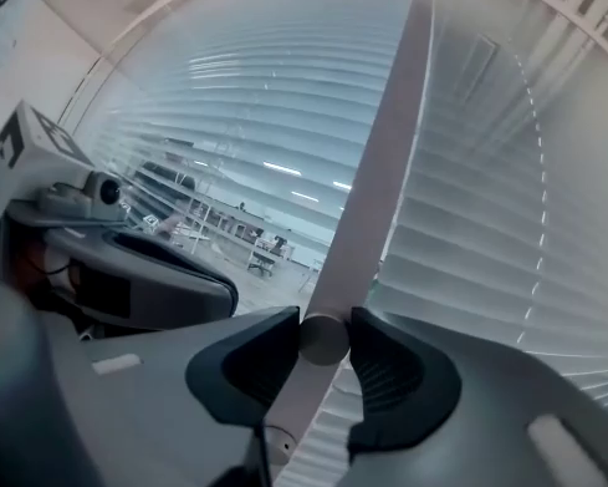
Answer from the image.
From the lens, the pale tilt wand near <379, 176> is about 11.0 cm away.
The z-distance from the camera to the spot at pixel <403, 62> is 10.1 cm.
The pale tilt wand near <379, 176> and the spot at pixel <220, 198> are 15.6 cm apart.
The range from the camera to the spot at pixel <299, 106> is 16.8 cm.
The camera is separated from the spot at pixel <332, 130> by 15.5 cm.
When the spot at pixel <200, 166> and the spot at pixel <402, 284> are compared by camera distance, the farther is the spot at pixel <200, 166>.
